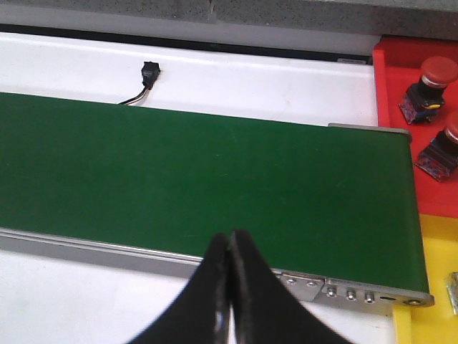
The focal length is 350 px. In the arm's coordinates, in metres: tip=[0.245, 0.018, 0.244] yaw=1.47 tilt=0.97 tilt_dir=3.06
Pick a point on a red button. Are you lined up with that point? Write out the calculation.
Red button: at (439, 69)
Going straight down, the gripper lands at: (242, 342)
Gap right in the picture ≈ 0.213 m
Gap up in the picture ≈ 0.250 m
Picture right, in the arm's axes = (cos(yaw), sin(yaw)) = (cos(1.47), sin(1.47)) = (0.101, 0.995)
Picture up, in the arm's axes = (-sin(yaw), cos(yaw)) = (-0.995, 0.101)
Move = gap right × picture right + gap up × picture up = 0.213 × (0.101, 0.995) + 0.250 × (-0.995, 0.101) = (-0.227, 0.237) m
Target = tip + move = (0.245, 0.018) + (-0.227, 0.237) = (0.018, 0.255) m
Distance to move = √((-0.227)² + 0.237²) = 0.328 m
Lined up (within 0.02 m)? 0.328 ≥ 0.02, so no
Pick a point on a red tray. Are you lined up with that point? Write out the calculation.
Red tray: at (398, 56)
Going straight down, the gripper lands at: (242, 342)
Gap right in the picture ≈ 0.214 m
Gap up in the picture ≈ 0.339 m
Picture right, in the arm's axes = (cos(yaw), sin(yaw)) = (cos(1.47), sin(1.47)) = (0.101, 0.995)
Picture up, in the arm's axes = (-sin(yaw), cos(yaw)) = (-0.995, 0.101)
Move = gap right × picture right + gap up × picture up = 0.214 × (0.101, 0.995) + 0.339 × (-0.995, 0.101) = (-0.316, 0.247) m
Target = tip + move = (0.245, 0.018) + (-0.316, 0.247) = (-0.071, 0.265) m
Distance to move = √((-0.316)² + 0.247²) = 0.401 m
Lined up (within 0.02 m)? 0.401 ≥ 0.02, so no
